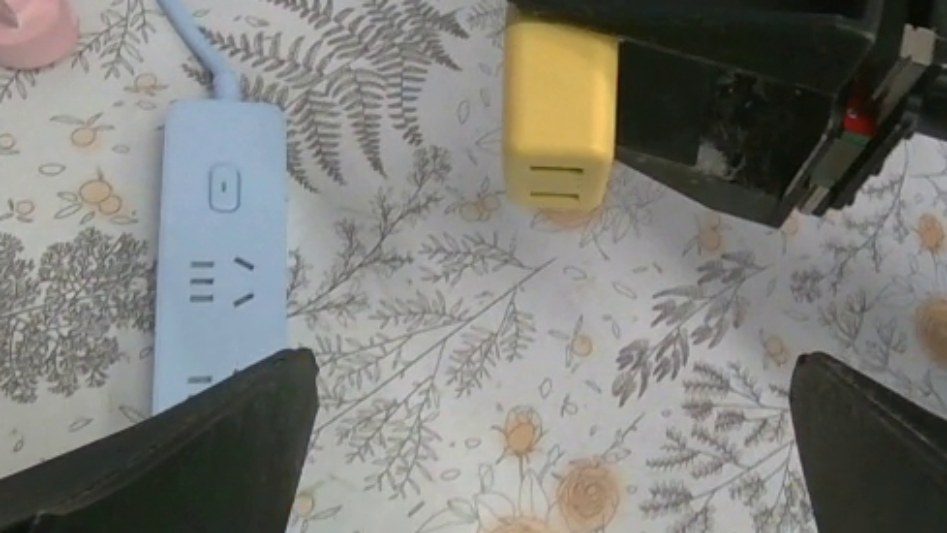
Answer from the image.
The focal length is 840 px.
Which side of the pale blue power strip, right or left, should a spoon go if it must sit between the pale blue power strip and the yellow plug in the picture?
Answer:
Right.
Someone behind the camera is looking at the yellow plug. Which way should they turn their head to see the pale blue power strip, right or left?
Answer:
Left.
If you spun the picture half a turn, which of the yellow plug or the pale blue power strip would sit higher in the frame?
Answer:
The pale blue power strip.
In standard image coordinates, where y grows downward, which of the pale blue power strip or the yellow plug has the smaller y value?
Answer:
The yellow plug.
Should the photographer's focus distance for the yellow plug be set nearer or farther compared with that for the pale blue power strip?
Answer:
Nearer.
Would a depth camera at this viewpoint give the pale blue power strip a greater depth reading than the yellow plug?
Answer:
Yes.
